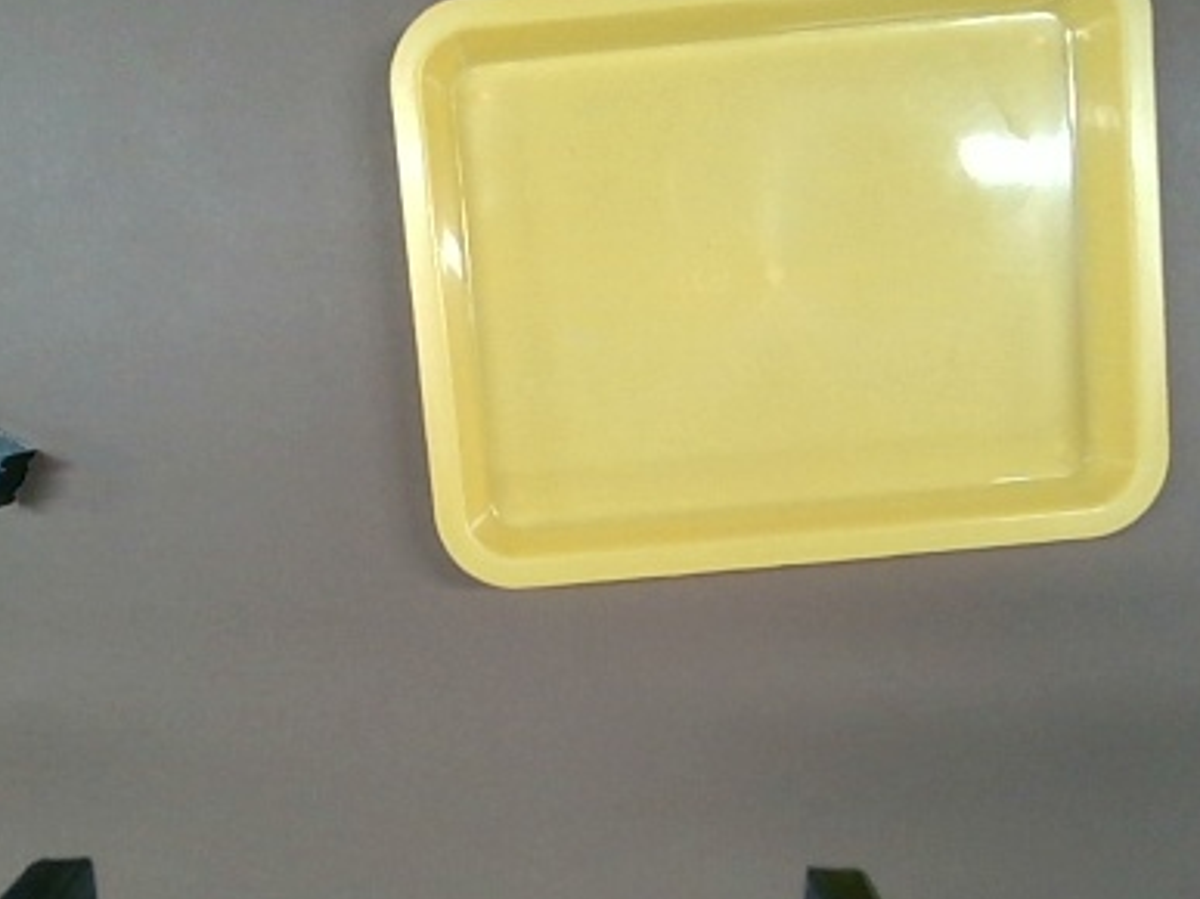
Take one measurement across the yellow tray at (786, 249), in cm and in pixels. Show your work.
True size ~ 33.3 cm
Edge pixels: (415, 300), (1159, 229)
Apparent size = sqrt((1159 - 415)**2 + (300 - 229)**2) = 747 px
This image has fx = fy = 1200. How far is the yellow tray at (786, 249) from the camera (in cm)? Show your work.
Depth = focal length * true size / apparent size = 1200 * 33.3 / 747 = 53.5 cm
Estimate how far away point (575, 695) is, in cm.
58.4
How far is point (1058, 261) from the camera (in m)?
0.556
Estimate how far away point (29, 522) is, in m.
0.585
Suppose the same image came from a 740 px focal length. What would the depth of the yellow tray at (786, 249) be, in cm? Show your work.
Depth = focal length * true size / apparent size = 740 * 33.3 / 747 = 33.0 cm
